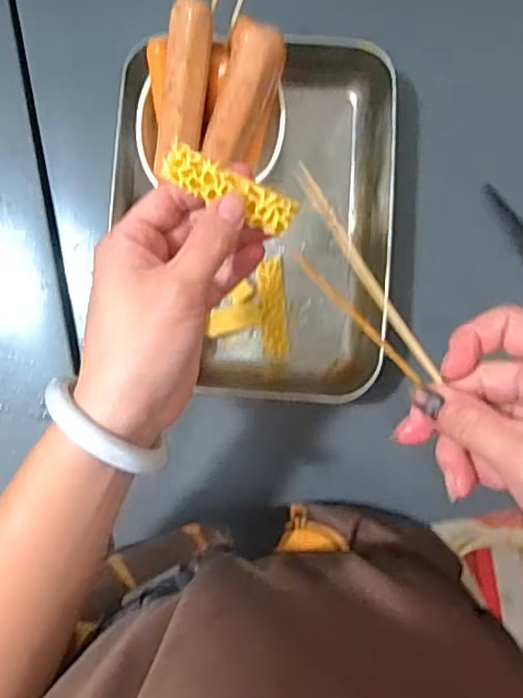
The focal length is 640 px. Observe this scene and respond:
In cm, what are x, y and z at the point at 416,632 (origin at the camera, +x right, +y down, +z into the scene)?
(6.4, 11.8, 28.8)

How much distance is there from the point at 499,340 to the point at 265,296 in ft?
0.66

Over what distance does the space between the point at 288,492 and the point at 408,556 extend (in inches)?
4.43

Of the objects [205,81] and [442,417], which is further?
[205,81]

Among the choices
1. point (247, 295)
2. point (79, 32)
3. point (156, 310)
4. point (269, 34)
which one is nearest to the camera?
point (156, 310)

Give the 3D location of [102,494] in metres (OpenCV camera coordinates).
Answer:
(-0.076, 0.067, 0.305)

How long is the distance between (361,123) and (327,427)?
0.758ft

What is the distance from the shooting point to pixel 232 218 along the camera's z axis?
0.30 m

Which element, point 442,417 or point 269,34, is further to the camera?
point 269,34

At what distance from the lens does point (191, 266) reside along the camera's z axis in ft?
0.95

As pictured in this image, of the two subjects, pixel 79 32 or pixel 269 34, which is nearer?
pixel 269 34

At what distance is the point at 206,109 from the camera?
411 millimetres

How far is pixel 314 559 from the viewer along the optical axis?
356 millimetres

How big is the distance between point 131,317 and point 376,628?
168 millimetres

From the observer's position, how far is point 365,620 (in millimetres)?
288

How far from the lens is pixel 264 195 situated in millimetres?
310

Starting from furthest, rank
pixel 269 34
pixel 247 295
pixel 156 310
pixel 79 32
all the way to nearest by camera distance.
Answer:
pixel 79 32
pixel 247 295
pixel 269 34
pixel 156 310

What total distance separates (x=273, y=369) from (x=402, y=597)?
0.21 metres

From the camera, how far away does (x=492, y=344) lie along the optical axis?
30.7 centimetres

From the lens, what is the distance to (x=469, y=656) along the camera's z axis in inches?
11.00

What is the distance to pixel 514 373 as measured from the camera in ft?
1.00

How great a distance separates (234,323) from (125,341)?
0.19 m

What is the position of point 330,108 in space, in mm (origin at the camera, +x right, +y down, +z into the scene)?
(54, -189, 482)
